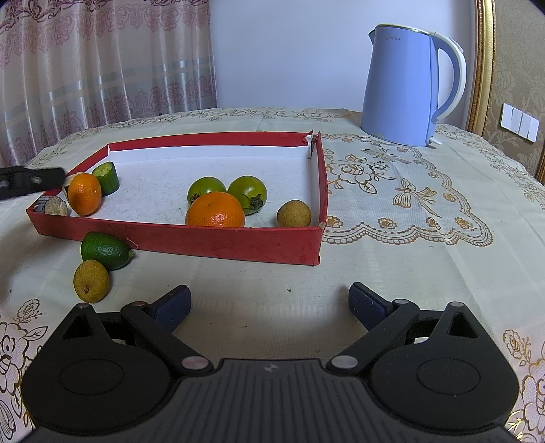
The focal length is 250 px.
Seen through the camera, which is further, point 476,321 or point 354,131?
point 354,131

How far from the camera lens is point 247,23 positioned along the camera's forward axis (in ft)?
3.004

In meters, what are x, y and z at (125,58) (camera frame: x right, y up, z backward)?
(-0.591, 0.690, -0.740)

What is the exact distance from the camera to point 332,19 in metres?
0.761

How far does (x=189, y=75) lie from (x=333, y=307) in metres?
1.343

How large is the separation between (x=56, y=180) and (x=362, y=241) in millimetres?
249

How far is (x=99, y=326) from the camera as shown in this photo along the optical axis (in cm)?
6.5

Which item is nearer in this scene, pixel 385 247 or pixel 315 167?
pixel 385 247

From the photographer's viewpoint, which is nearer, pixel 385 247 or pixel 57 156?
pixel 385 247

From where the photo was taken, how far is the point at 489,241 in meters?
0.190

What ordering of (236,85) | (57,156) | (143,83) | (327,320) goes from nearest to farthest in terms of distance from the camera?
(327,320) < (57,156) < (143,83) < (236,85)

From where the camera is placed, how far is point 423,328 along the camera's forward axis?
81mm

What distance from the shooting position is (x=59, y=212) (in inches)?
8.21

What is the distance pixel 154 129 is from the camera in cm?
48.4

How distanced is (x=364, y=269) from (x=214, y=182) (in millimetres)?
140

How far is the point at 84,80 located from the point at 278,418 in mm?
1113

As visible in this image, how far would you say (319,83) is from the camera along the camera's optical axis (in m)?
0.969

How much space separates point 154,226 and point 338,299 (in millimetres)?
132

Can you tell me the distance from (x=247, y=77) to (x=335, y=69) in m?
0.444

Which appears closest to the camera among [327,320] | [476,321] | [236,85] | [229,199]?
[476,321]

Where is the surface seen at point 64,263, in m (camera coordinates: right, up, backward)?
(-0.187, -0.033, -0.172)

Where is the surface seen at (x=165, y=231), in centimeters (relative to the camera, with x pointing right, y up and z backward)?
(-7.3, -0.2, -16.6)

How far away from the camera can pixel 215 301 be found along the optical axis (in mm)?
153
